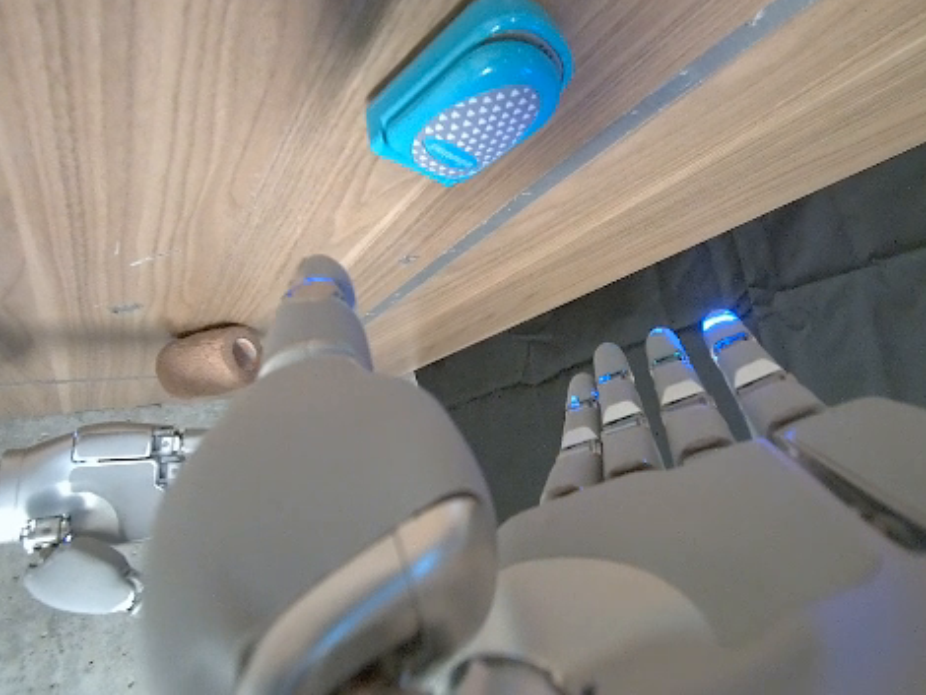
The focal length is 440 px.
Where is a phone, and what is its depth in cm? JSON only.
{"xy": [465, 89], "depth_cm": 16.5}
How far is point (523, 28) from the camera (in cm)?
15.7
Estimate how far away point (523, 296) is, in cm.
55.2
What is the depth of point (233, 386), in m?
0.44
